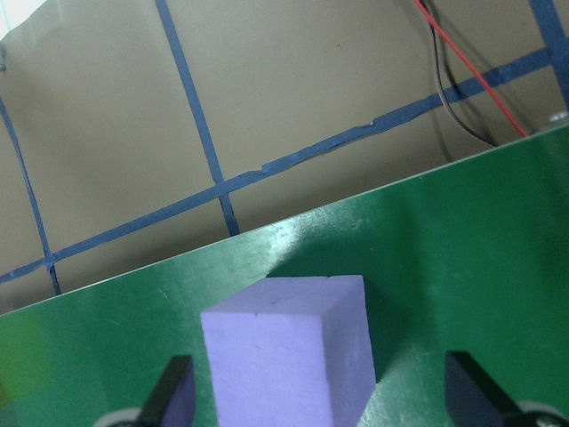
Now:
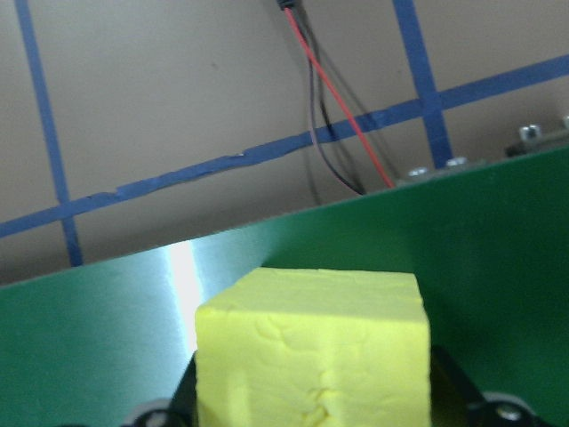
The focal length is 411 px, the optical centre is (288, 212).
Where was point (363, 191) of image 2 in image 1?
[495, 144]
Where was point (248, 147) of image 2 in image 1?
[377, 116]
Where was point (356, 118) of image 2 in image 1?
[483, 75]
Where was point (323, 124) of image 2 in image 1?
[449, 86]
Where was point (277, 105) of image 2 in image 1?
[402, 73]
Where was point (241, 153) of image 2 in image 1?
[370, 122]
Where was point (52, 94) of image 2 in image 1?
[200, 92]
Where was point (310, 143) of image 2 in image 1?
[438, 105]
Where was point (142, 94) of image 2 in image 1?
[276, 82]
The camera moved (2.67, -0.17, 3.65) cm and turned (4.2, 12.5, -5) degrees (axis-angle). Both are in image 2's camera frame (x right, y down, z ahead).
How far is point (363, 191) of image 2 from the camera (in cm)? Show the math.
Match in image 1: (495, 144)
Lens distortion: small
Without the rotation = (495, 144) rotated by (-4.2, -12.5, 5) degrees = (395, 192)
Parallax in x = 395 − 363 = 32 px
Pixels from centre = 395 − 288 = 107 px
Depth = (focal length × move right − pixels from centre × move ahead) / parallax = (411 × 2.67 − 107 × 3.65) / 32 = (1097.37 − 390.55) / 32 = 706.82 / 32 = 22.1 cm
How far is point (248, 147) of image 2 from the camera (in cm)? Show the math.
Match in image 1: (377, 116)
Lens distortion: small
Without the rotation = (377, 116) rotated by (-4.2, -12.5, 5) degrees = (292, 153)
Parallax in x = 292 − 248 = 44 px
Pixels from centre = 292 − 288 = 4 px
Depth = (focal length × move right − pixels from centre × move ahead) / parallax = (411 × 2.67 − 4 × 3.65) / 44 = (1097.37 − 14.6) / 44 = 1082.77 / 44 = 24.6 cm
